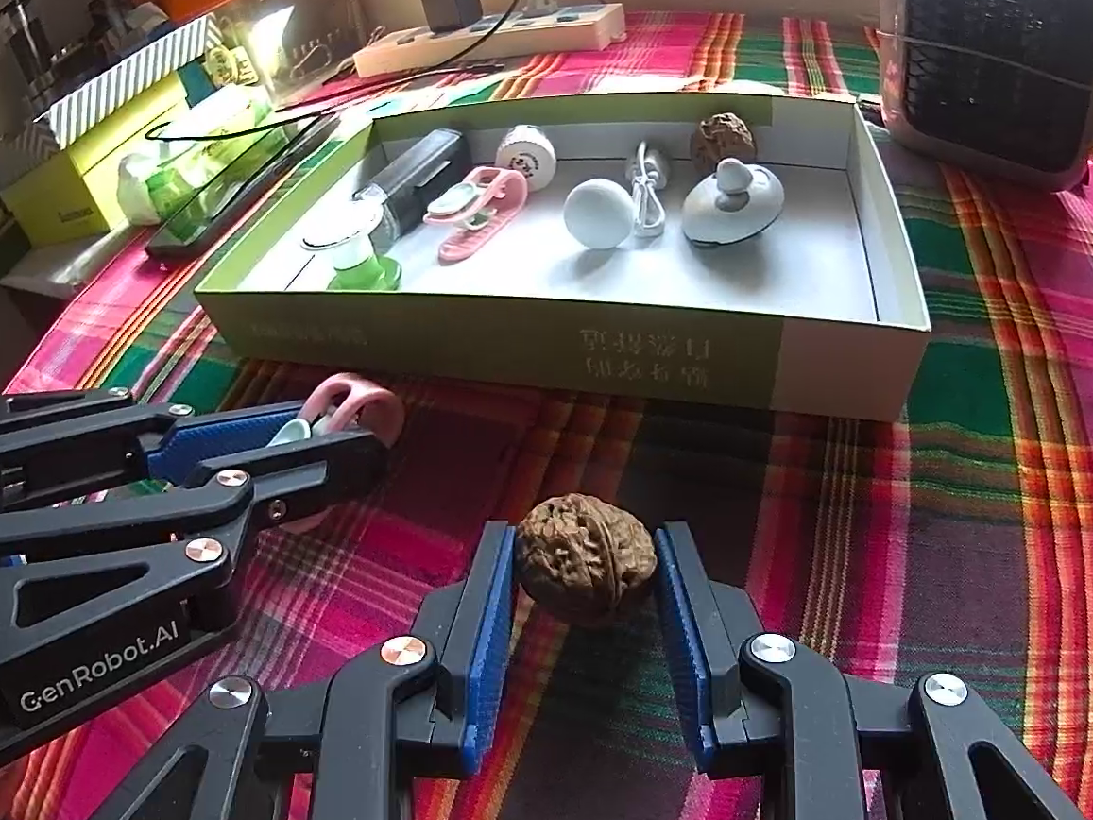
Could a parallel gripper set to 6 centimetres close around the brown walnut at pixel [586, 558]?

Yes

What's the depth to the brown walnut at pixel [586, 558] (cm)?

Roughly 10.4 centimetres from the viewpoint.

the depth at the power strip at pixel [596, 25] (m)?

Approximately 0.386 metres.

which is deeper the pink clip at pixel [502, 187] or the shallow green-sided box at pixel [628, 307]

Farther: the pink clip

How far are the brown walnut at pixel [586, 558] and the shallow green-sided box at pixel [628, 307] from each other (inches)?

They're about 2.4 inches apart.

